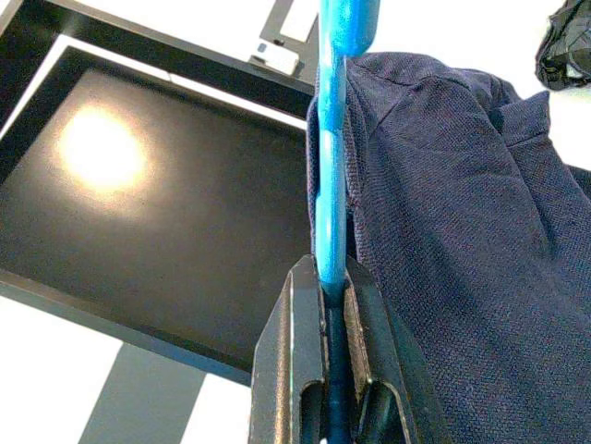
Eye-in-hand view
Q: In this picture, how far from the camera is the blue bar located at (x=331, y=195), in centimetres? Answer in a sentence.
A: It's about 8.1 cm away.
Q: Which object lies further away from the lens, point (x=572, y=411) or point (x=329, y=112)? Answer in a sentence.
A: Point (x=572, y=411) is deeper.
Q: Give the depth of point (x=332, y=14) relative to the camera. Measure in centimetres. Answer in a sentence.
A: I'd estimate 7.2 cm.
